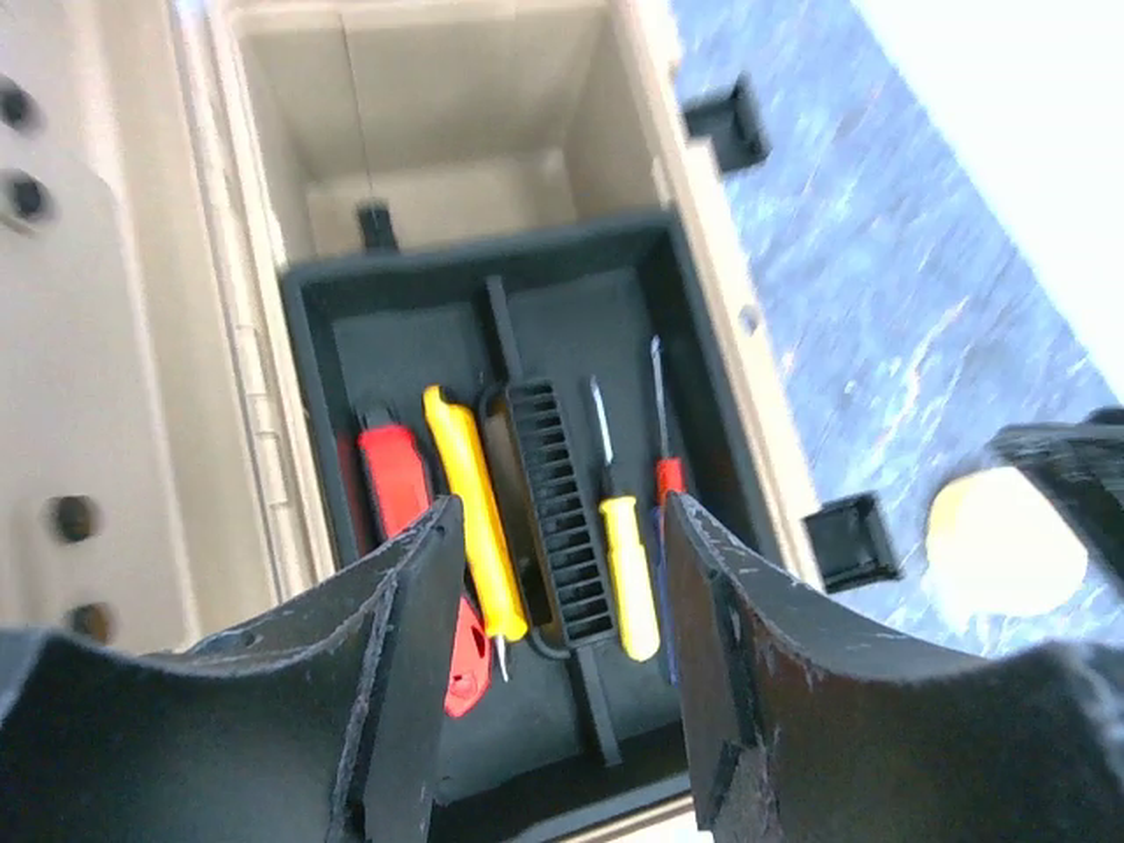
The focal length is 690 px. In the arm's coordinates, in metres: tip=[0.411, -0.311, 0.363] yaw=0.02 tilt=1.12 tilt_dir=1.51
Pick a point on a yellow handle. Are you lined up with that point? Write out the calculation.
Yellow handle: at (450, 422)
Where the gripper would land if it went straight down: (500, 561)
Error right in the picture ≈ -0.027 m
Error up in the picture ≈ 0.065 m
Picture right, in the arm's axes = (cos(yaw), sin(yaw)) = (cos(0.02), sin(0.02)) = (1.000, 0.020)
Picture up, in the arm's axes = (-sin(yaw), cos(yaw)) = (-0.020, 1.000)
Move = error right × picture right + error up × picture up = -0.027 × (1.000, 0.020) + 0.065 × (-0.020, 1.000) = (-0.028, 0.064) m
Goal = tip + move = (0.411, -0.311) + (-0.028, 0.064) = (0.383, -0.247) m
Distance to move = √((-0.028)² + 0.064²) = 0.070 m
Lined up (within 0.02 m)? 0.070 ≥ 0.02, so no
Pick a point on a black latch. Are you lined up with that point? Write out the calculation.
Black latch: at (849, 534)
Where the gripper would land if it went straight down: (500, 561)
Error right in the picture ≈ 0.193 m
Error up in the picture ≈ 0.017 m
Picture right, in the arm's axes = (cos(yaw), sin(yaw)) = (cos(0.02), sin(0.02)) = (1.000, 0.020)
Picture up, in the arm's axes = (-sin(yaw), cos(yaw)) = (-0.020, 1.000)
Move = error right × picture right + error up × picture up = 0.193 × (1.000, 0.020) + 0.017 × (-0.020, 1.000) = (0.193, 0.021) m
Goal = tip + move = (0.411, -0.311) + (0.193, 0.021) = (0.604, -0.290) m
Distance to move = √(0.193² + 0.021²) = 0.194 m
Lined up (within 0.02 m)? 0.194 ≥ 0.02, so no
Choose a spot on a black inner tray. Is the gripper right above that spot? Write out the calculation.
Black inner tray: at (383, 325)
Where the gripper would land if it went straight down: (500, 561)
Error right in the picture ≈ -0.064 m
Error up in the picture ≈ 0.123 m
Picture right, in the arm's axes = (cos(yaw), sin(yaw)) = (cos(0.02), sin(0.02)) = (1.000, 0.020)
Picture up, in the arm's axes = (-sin(yaw), cos(yaw)) = (-0.020, 1.000)
Move = error right × picture right + error up × picture up = -0.064 × (1.000, 0.020) + 0.123 × (-0.020, 1.000) = (-0.066, 0.122) m
Goal = tip + move = (0.411, -0.311) + (-0.066, 0.122) = (0.345, -0.189) m
Distance to move = √((-0.066)² + 0.122²) = 0.139 m
Lined up (within 0.02 m)? 0.139 ≥ 0.02, so no
